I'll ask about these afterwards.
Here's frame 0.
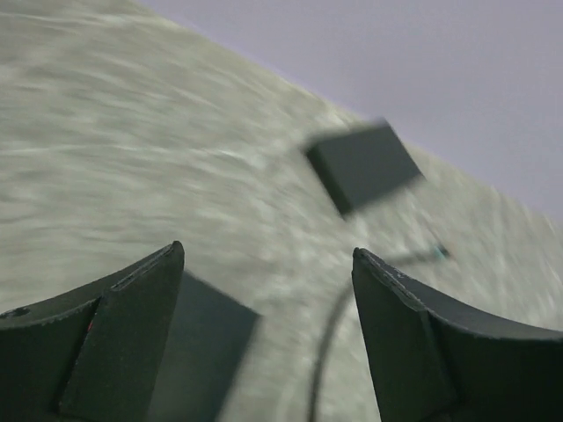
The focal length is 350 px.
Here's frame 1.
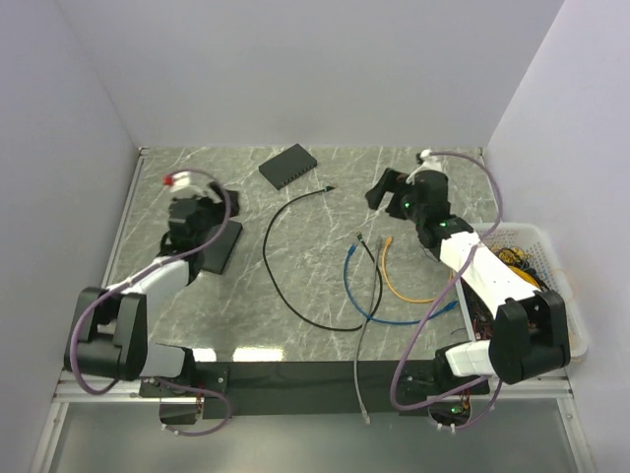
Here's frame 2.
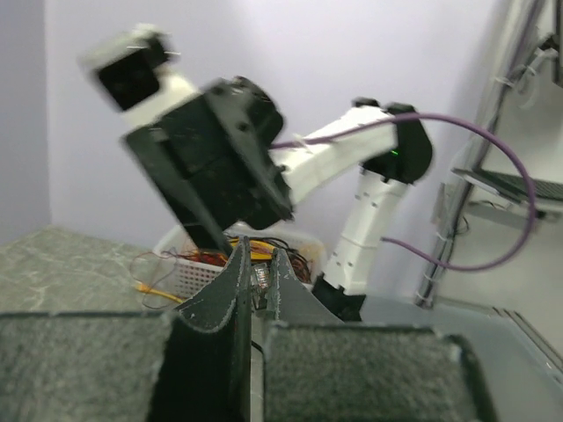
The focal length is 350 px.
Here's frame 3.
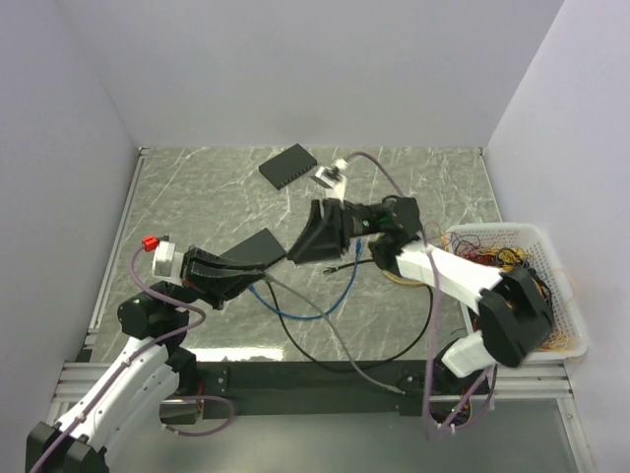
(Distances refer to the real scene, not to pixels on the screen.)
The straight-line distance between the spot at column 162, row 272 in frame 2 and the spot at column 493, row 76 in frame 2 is 79.3 cm.
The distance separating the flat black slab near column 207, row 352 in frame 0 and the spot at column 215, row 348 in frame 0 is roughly 0.6 cm.
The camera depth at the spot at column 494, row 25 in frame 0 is 38.2 cm.
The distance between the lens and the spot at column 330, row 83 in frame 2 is 78.3 cm.
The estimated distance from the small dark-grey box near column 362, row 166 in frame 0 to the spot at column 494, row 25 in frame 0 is 21.2 cm.
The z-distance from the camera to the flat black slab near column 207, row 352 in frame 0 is 24.5 cm.
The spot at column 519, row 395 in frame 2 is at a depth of 63.6 cm.
